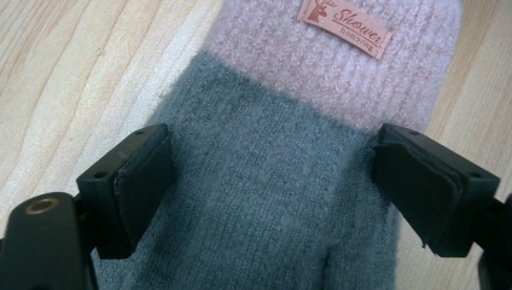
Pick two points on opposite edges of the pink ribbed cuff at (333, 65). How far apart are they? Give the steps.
Physical size ~ 7.7 cm
Edge pixels: (231, 65), (447, 65)
Size in the image = 447 - 231 = 216 px
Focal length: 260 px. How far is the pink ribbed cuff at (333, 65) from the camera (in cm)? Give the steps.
Depth = focal length * physical size / size in the image = 260 * 7.7 / 216 = 9.3 cm
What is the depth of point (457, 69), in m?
0.125
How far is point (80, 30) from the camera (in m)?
0.119
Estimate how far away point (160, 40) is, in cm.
12.0
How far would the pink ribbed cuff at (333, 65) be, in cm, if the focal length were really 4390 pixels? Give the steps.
Depth = focal length * physical size / size in the image = 4390 * 7.7 / 216 = 156.5 cm
